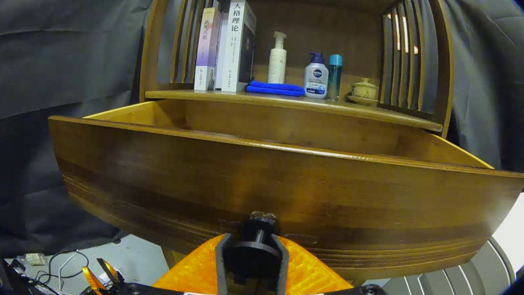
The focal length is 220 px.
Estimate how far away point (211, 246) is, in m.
0.126
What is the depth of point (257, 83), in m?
0.492
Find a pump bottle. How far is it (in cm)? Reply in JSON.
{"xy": [278, 58], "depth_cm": 51.8}
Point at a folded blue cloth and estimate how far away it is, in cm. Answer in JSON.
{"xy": [275, 88], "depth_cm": 48.9}
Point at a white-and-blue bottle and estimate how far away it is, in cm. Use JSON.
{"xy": [316, 75], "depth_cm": 50.7}
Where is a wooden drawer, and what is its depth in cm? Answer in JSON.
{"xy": [285, 183], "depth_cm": 14.1}
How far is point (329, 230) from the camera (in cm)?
15.0
